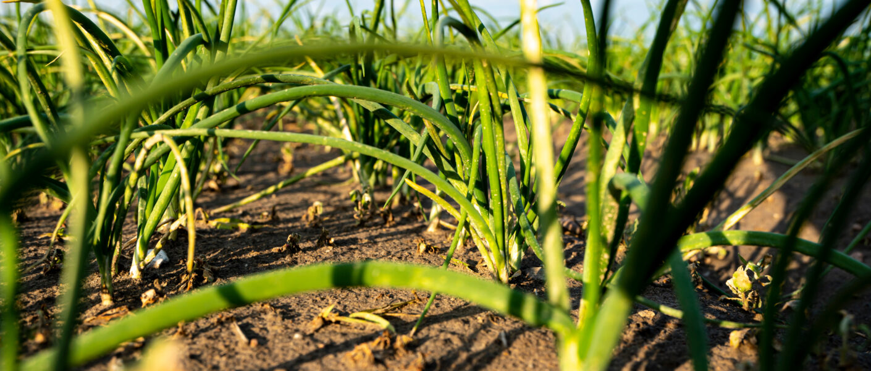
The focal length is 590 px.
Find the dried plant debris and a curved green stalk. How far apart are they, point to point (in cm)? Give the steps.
Dried plant debris: at (348, 319), depth ≈ 47.7 cm
Curved green stalk: at (342, 145), depth ≈ 44.8 cm
Difference in the image plane ≈ 13.8 cm
Depth difference = 47.7 − 44.8 = 2.9 cm
Distance = √(difference in the image plane² + depth difference²) = √(13.8² + 2.9²) = 14.1 cm
